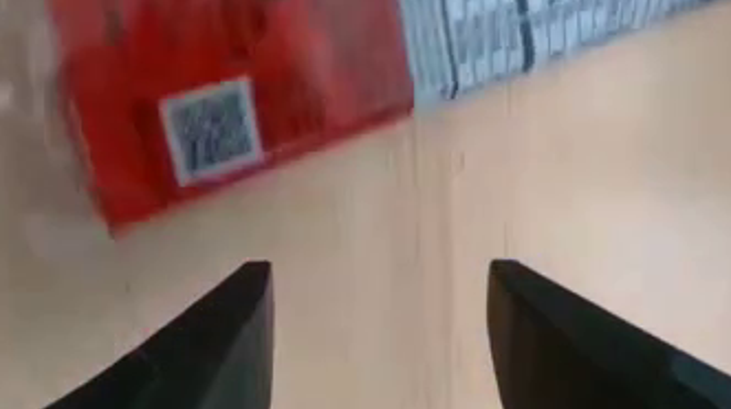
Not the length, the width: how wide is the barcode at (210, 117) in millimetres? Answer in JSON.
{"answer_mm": 13}

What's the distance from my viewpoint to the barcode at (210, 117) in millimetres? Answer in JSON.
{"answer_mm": 102}

